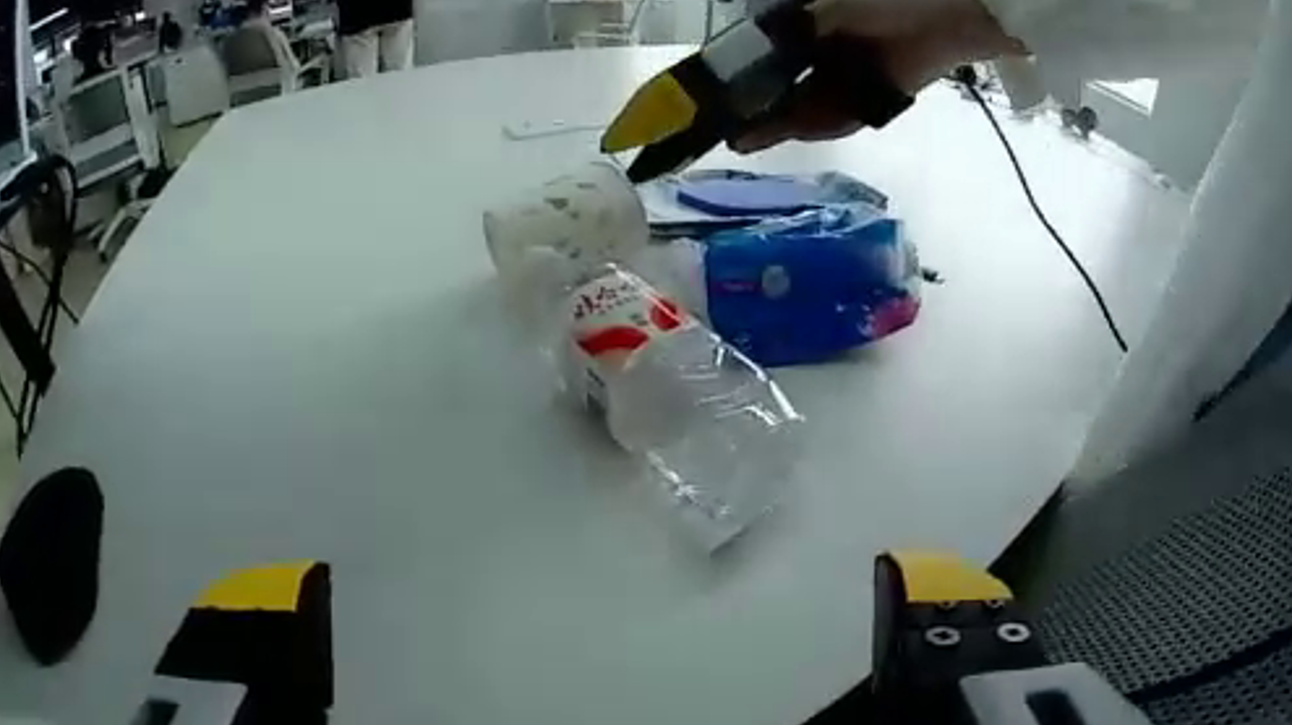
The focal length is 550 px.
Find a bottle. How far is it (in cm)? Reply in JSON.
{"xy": [679, 395], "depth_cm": 20.1}
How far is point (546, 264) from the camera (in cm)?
28.8
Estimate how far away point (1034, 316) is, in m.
0.32
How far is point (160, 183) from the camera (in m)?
2.49
